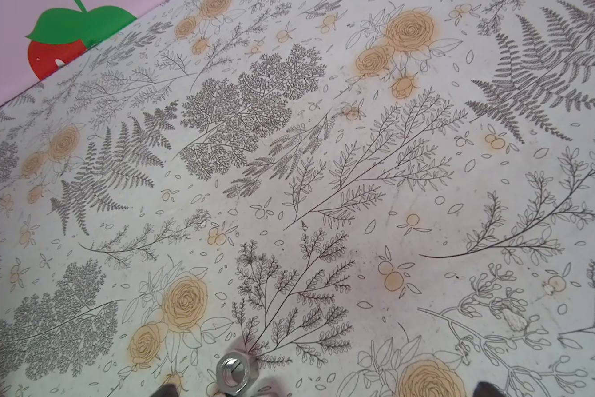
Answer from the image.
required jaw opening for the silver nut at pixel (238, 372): 0.027 m.
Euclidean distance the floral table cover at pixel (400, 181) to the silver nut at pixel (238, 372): 0.169 m.
